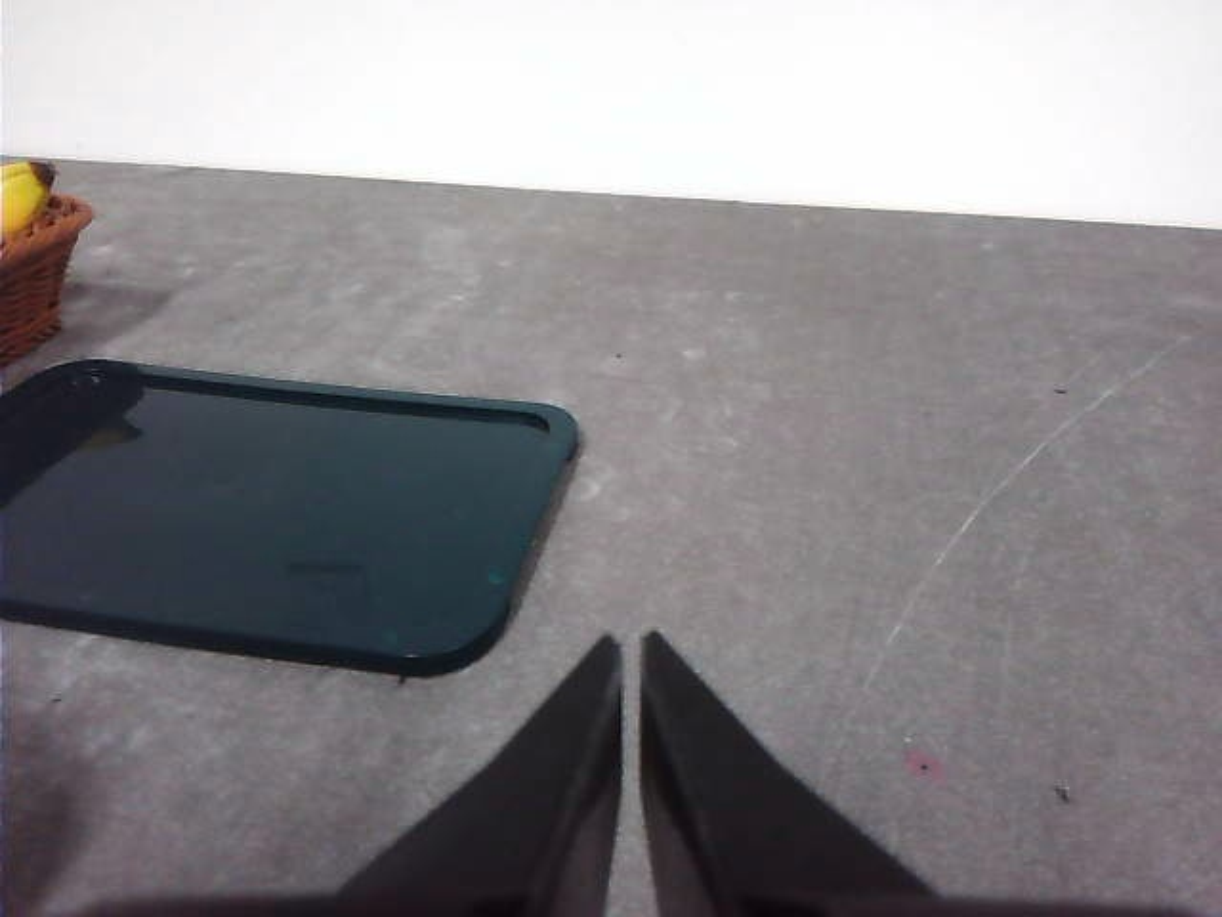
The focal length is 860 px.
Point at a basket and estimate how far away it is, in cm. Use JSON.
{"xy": [35, 253], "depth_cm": 42.3}
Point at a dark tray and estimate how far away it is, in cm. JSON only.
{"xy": [260, 516], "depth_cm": 33.4}
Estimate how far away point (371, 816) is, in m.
0.23
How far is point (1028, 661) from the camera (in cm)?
28.1
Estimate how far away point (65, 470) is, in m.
0.36
